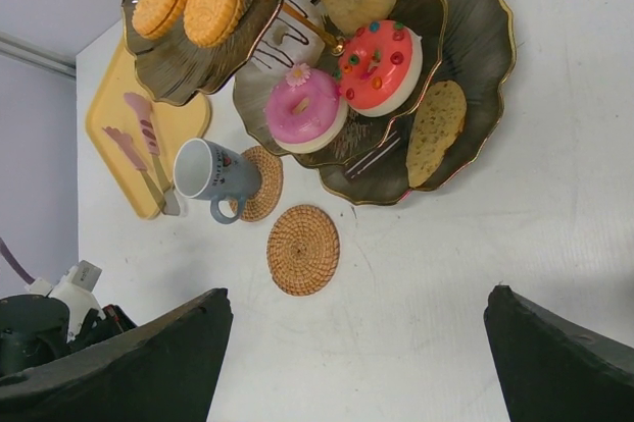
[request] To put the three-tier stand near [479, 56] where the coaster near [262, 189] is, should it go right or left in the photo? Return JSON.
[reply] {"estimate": "left"}
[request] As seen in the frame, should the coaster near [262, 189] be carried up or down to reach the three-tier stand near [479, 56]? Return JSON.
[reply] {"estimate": "up"}
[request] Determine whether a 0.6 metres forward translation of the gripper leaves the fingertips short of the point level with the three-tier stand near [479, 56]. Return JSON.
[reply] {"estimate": false}
